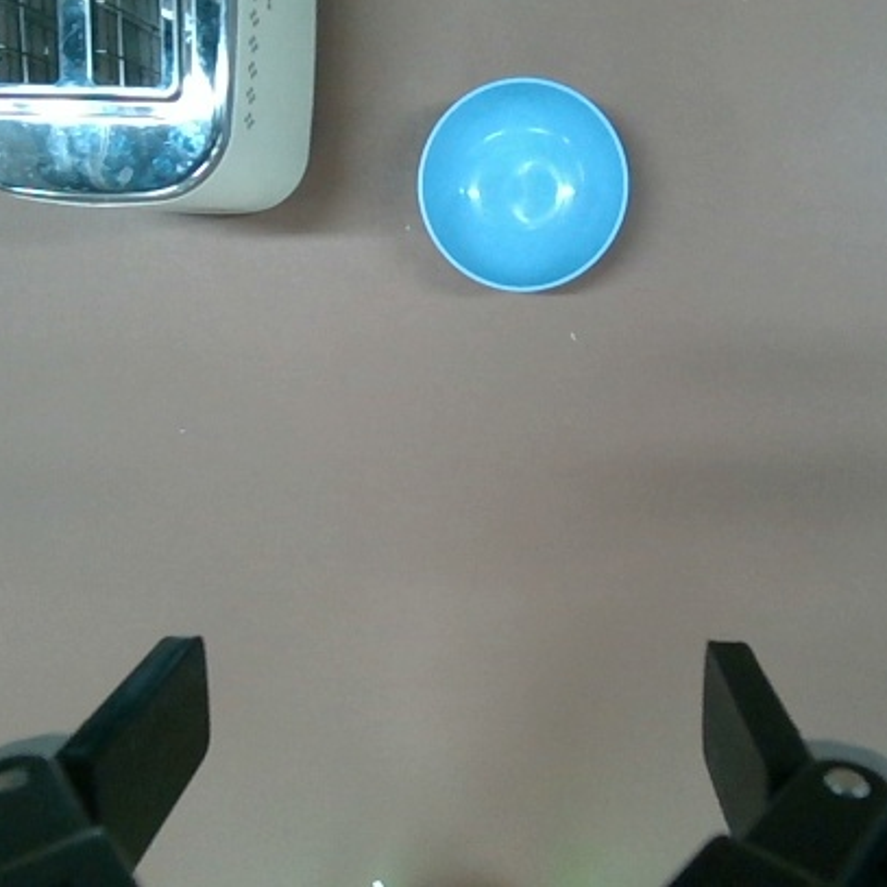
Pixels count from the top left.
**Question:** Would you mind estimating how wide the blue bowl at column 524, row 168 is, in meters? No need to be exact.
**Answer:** Around 0.14 meters

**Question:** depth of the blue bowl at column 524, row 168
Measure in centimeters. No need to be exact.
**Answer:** Around 57 centimeters

